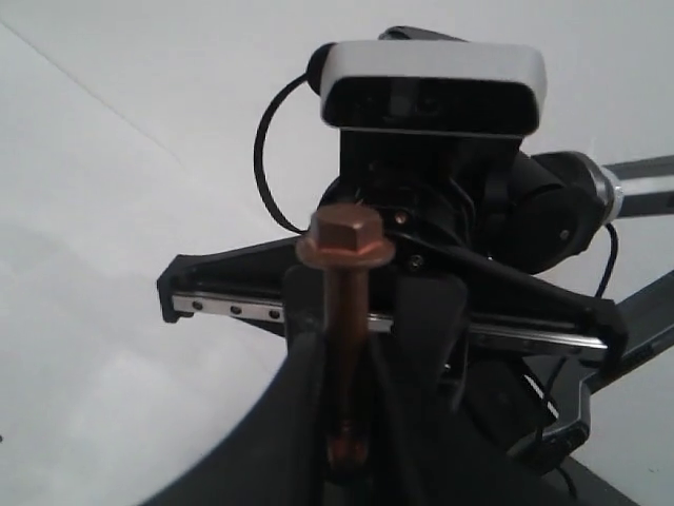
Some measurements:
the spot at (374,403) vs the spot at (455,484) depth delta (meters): 0.034
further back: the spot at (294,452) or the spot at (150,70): spot at (150,70)
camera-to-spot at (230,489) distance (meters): 0.063
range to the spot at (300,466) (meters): 0.069
